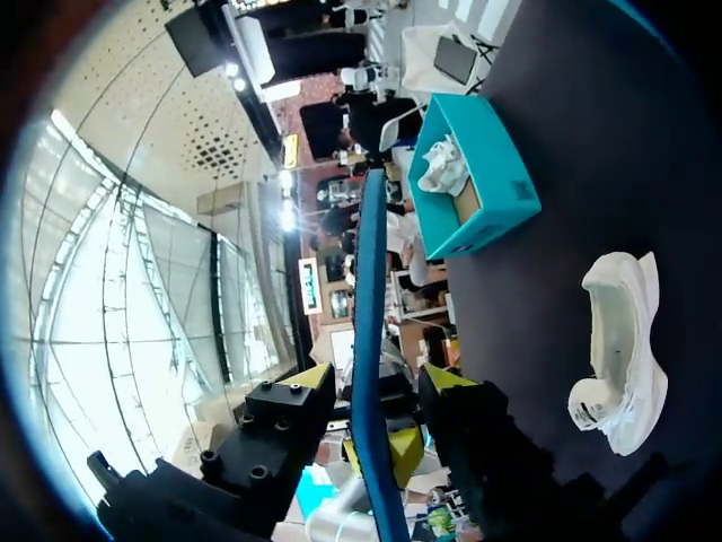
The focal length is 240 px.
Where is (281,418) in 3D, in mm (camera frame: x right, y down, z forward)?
(-33, 49, 67)

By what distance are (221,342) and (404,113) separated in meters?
6.19

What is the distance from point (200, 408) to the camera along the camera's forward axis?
3.59 metres

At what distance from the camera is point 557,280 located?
34.4 cm

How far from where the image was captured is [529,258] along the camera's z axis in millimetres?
421

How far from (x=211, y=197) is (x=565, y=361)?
716.8 centimetres

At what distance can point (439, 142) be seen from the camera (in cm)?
51.1

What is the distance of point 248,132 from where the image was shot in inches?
185.51

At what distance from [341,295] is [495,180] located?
6961 millimetres

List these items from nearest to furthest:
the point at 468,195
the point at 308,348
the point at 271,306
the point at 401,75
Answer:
the point at 468,195
the point at 401,75
the point at 271,306
the point at 308,348

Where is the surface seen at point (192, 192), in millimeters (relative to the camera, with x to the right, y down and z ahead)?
(-5044, -2324, 4698)

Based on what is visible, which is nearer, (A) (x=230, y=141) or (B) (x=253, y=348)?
(A) (x=230, y=141)

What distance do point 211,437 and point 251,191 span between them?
20.252 feet

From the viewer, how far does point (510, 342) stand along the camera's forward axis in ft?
1.73

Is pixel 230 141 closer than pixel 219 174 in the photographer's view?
Yes

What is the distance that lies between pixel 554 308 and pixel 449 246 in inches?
11.27

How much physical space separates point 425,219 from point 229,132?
252.97 inches

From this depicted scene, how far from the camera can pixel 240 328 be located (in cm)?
563.8

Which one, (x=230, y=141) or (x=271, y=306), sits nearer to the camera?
(x=230, y=141)

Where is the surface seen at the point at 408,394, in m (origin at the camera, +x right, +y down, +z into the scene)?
(0.028, 0.104, 0.192)

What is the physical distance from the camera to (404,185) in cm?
419.4

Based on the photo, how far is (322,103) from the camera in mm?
5102

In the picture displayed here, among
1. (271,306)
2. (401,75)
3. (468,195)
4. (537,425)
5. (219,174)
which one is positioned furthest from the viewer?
(271,306)
